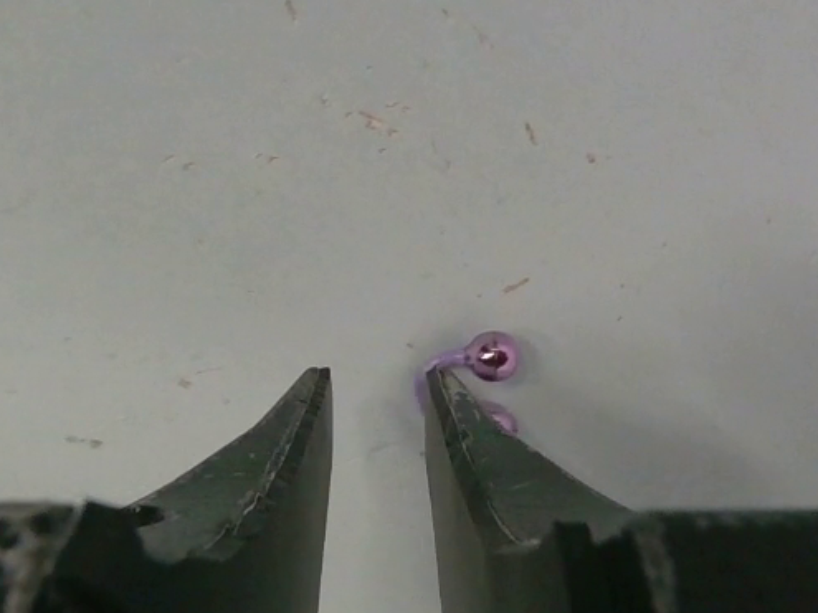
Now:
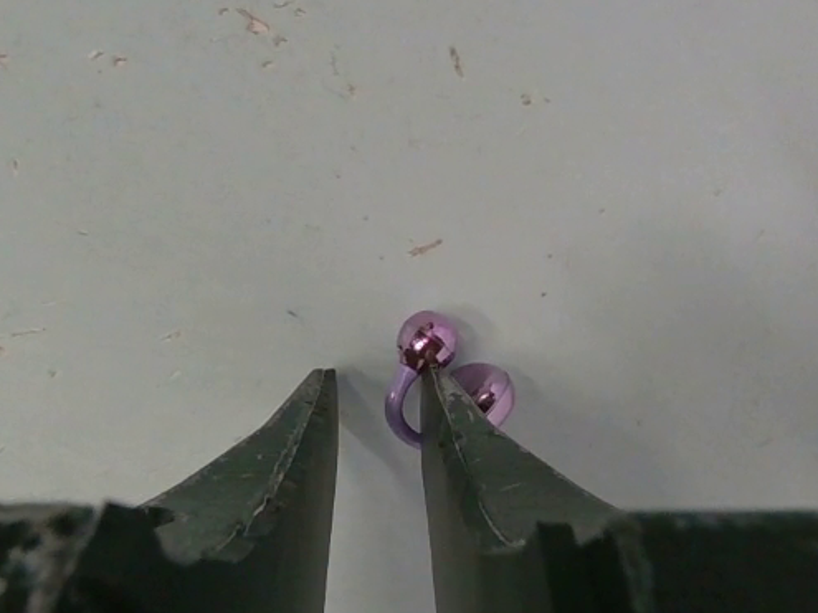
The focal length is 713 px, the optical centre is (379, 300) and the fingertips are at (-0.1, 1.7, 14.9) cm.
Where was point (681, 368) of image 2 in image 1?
[752, 377]
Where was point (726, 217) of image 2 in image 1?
[780, 241]
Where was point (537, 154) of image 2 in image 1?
[604, 201]
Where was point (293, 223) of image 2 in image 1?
[408, 273]
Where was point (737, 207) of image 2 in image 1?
[790, 232]
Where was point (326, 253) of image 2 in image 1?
[435, 295]
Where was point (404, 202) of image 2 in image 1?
[495, 249]
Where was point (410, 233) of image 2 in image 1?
[502, 274]
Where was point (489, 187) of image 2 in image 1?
[566, 232]
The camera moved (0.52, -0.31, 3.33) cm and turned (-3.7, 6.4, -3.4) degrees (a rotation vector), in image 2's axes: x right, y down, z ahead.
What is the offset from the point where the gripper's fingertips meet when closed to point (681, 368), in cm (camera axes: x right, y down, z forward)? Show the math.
In image 1: (752, 377)
Lens distortion: small
Without the rotation = (752, 377) rotated by (3.7, -6.4, 3.4) degrees = (651, 346)
Parallax in x = 651 - 681 = -30 px
Pixels from centre = 651 - 379 = 272 px
Depth = (focal length · move right - pixels from centre · move ahead) / parallax = (713 · 0.52 - 272 · 3.33) / (-30) = (370.76 - 905.76) / (-30) = -535 / (-30) = 17.8 cm
Right of the camera = (x - centre x) · depth / focal length = (681 - 379) · 17.8 / 713 = 7.5 cm
Down from the camera = (y - centre y) · depth / focal length = (368 - 300) · 17.8 / 713 = 1.7 cm
From the fingertips = (right, down, depth) - fingertips = (7.5, 1.7, 17.8) - (-0.1, 1.7, 14.9) = (7.6, 0.0, 2.9) cm
If I closed now, would that point be between the fingertips? no
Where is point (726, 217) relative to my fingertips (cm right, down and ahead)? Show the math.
In image 1: (780, 241)
Lens distortion: small
Without the rotation = (780, 241) rotated by (3.7, -6.4, 3.4) degrees = (687, 219)
Parallax in x = 687 - 726 = -39 px
Pixels from centre = 687 - 379 = 308 px
Depth = (focal length · move right - pixels from centre · move ahead) / parallax = (713 · 0.52 - 308 · 3.33) / (-39) = (370.76 - 1025.64) / (-39) = -654.88 / (-39) = 16.8 cm
Right of the camera = (x - centre x) · depth / focal length = (726 - 379) · 16.8 / 713 = 8.2 cm
Down from the camera = (y - centre y) · depth / focal length = (217 - 300) · 16.8 / 713 = -2.0 cm
From the fingertips = (right, down, depth) - fingertips = (8.2, -2.0, 16.8) - (-0.1, 1.7, 14.9) = (8.3, -3.7, 1.9) cm
If I closed now, would that point be between the fingertips? no
